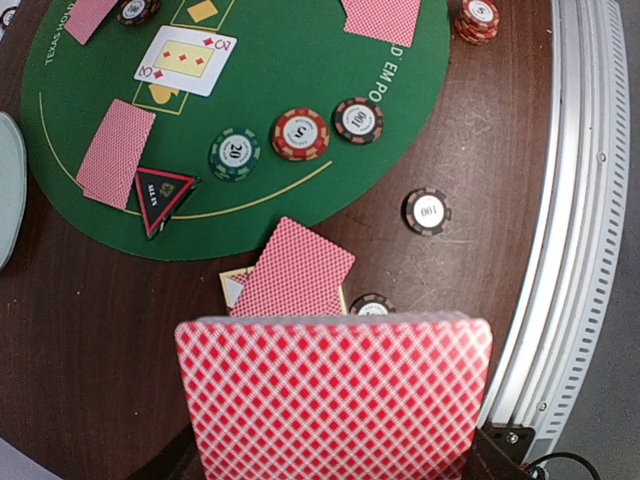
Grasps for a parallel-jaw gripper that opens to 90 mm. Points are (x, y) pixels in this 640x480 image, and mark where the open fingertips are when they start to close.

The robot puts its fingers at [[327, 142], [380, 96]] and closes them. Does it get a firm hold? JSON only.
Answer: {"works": false, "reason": "blocked"}

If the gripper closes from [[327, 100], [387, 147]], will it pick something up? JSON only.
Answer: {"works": true}

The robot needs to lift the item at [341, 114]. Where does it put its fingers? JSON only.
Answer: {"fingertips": [[321, 89], [395, 157]]}

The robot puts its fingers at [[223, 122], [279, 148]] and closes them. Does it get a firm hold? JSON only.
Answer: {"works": false, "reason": "slips"}

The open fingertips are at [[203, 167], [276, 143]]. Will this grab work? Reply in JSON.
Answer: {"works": false, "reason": "blocked"}

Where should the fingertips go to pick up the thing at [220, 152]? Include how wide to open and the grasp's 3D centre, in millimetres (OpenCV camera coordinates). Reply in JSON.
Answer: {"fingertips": [[206, 146], [269, 168]], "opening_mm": 59, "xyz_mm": [-75, -77, 262]}

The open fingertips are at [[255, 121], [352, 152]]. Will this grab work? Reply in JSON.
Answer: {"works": true}

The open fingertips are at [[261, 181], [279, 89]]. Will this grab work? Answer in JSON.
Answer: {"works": false, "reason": "slips"}

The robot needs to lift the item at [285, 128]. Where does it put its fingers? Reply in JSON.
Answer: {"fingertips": [[292, 186], [310, 93]]}

